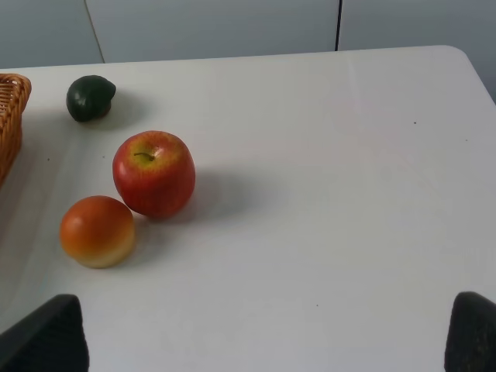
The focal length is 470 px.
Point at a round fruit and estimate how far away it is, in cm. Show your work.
Location: (98, 231)
Edges: (97, 195), (97, 268)
Size in the image = 268 - 195 = 73 px
True size: about 6.7 cm
Depth = focal length * true size / size in the image = 470 * 6.7 / 73 = 43.1 cm
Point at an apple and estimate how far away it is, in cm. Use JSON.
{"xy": [153, 172], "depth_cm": 43.6}
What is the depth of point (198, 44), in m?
0.86
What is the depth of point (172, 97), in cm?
60.8
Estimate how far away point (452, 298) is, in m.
0.42
